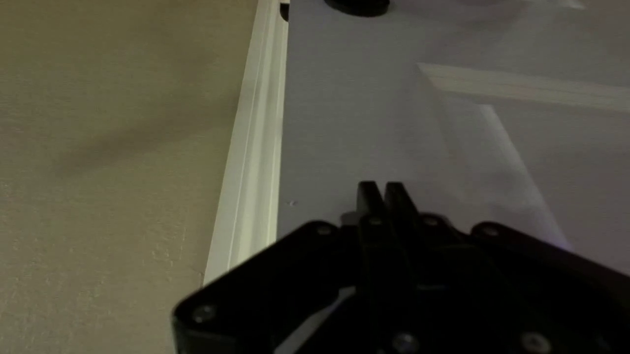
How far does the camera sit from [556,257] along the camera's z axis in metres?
0.106

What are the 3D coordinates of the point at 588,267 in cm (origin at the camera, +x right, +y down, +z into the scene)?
(7.7, 2.5, 10.2)

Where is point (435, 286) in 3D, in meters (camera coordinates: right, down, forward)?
(0.032, 0.030, 0.099)

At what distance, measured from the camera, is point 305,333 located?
115 millimetres

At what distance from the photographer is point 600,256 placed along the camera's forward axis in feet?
0.585

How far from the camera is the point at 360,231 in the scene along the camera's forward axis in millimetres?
121

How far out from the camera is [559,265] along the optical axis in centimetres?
10.2

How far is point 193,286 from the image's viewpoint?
0.349 meters

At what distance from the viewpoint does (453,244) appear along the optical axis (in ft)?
0.355

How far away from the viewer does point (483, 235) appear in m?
0.119

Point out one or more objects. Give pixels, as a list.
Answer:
- door [334,123]
